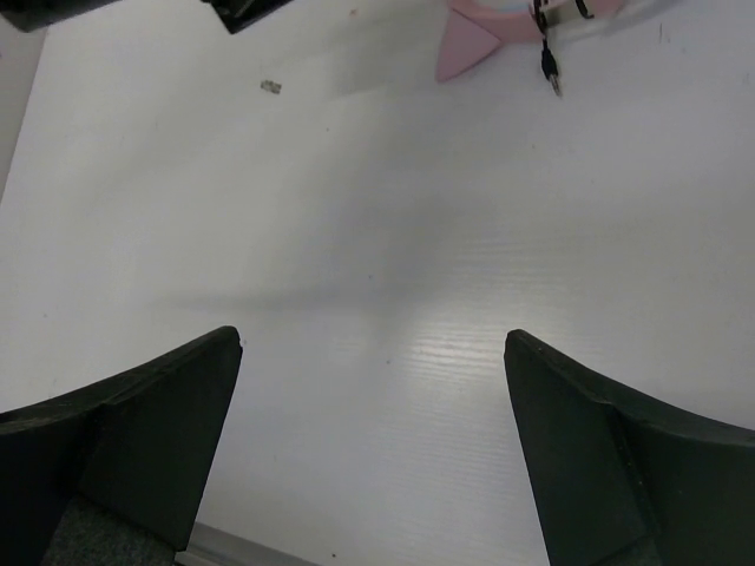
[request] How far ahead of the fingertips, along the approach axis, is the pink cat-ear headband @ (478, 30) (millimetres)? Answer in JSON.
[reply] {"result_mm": 263}
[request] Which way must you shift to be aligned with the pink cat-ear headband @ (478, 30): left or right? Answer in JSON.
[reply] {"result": "right"}
